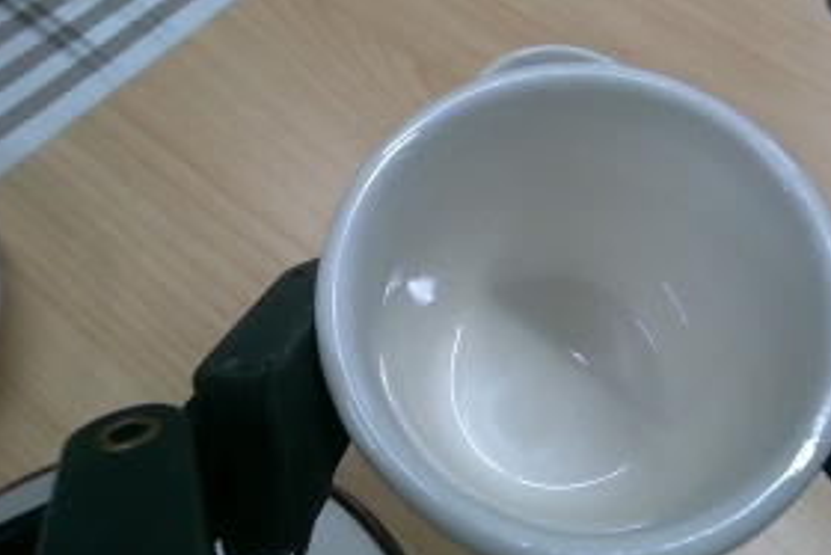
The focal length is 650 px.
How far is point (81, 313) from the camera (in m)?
0.242
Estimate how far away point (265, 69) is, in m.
0.296
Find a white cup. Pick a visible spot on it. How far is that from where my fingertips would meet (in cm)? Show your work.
Where the fingertips would meet: at (559, 294), depth ≈ 11.2 cm
White cup: at (589, 310), depth ≈ 9.6 cm
Forward = object depth − fingertip depth = 9.6 − 11.2 = -1.6 cm
Right of the fingertips ≈ 0.3 cm
Down from the fingertips ≈ 0.1 cm
Distance = √(forward² + right² + down²) = √((-1.6)² + 0.3² + 0.1²) = 1.6 cm
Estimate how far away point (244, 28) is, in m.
0.306
